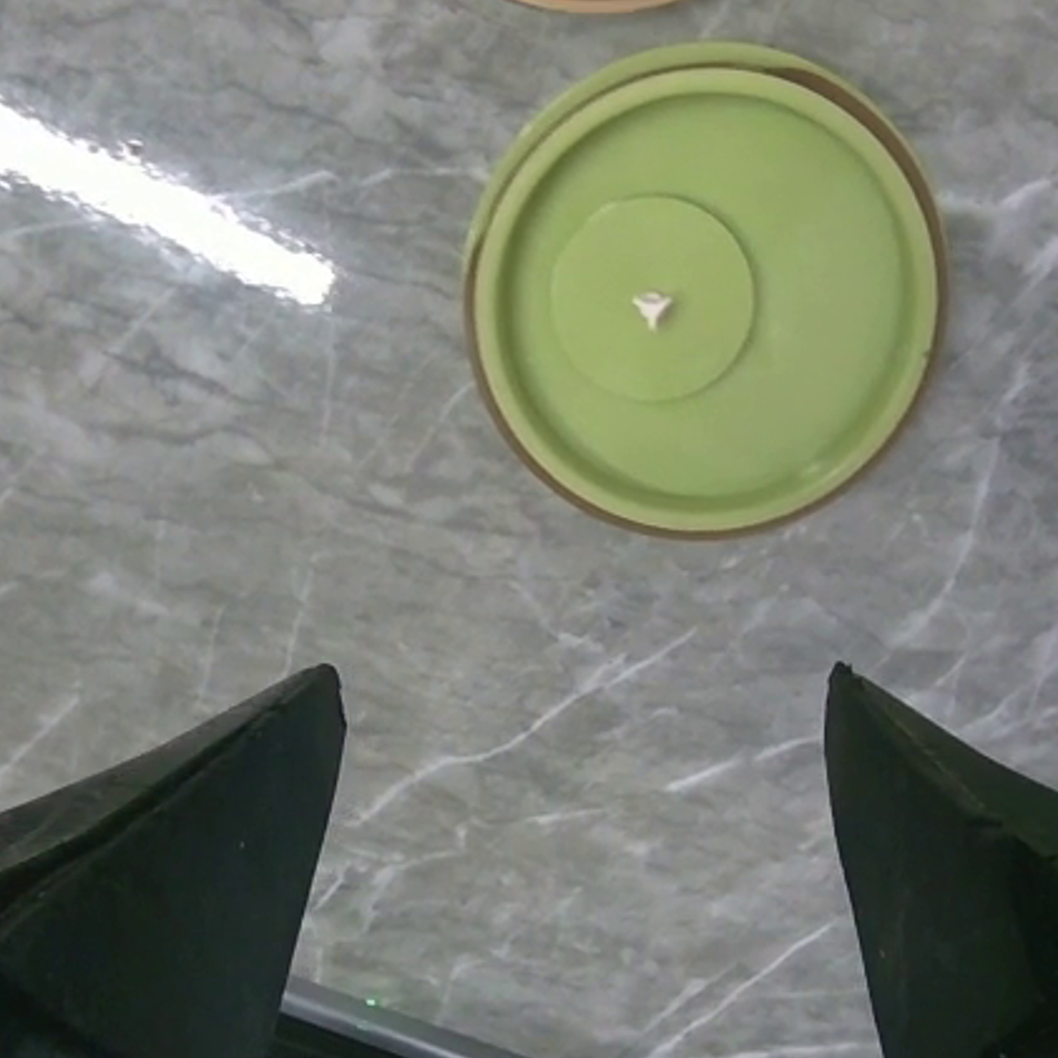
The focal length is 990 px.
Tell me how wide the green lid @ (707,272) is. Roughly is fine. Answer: 11 cm
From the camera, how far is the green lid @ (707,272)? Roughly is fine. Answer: 23 cm
